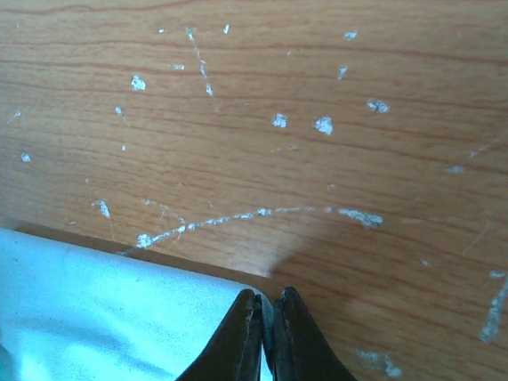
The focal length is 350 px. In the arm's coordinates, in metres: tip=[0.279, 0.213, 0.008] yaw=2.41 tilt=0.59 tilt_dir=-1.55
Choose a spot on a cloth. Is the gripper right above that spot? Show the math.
Cloth: pixel (84, 322)
Going straight down, the gripper lands at: (270, 299)
Error right in the picture ≈ -0.074 m
Error up in the picture ≈ -0.021 m
Picture right, in the arm's axes = (cos(yaw), sin(yaw)) = (cos(2.41), sin(2.41)) = (-0.744, 0.668)
Picture up, in the arm's axes = (-sin(yaw), cos(yaw)) = (-0.668, -0.744)
Move = error right × picture right + error up × picture up = -0.074 × (-0.744, 0.668) + (-0.021) × (-0.668, -0.744) = (0.069, -0.034) m
New position = tip + move = (0.279, 0.213) + (0.069, -0.034) = (0.348, 0.179) m
Length of the move = √(0.069² + (-0.034)²) = 0.077 m
Lined up (within 0.02 m)? 0.077 ≥ 0.02, so no
